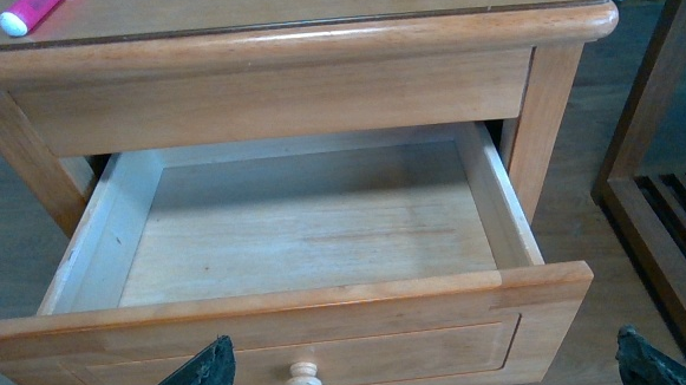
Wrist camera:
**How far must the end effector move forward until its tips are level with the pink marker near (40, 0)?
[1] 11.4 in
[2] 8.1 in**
1

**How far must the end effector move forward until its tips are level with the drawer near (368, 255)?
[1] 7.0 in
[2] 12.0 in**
2

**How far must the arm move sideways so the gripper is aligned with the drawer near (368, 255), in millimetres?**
19 mm left

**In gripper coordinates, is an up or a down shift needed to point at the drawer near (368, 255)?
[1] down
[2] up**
1

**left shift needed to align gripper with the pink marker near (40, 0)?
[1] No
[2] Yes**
2

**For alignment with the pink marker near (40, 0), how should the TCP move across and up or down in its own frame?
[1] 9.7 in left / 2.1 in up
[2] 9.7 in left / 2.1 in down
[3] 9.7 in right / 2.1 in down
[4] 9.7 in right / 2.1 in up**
1

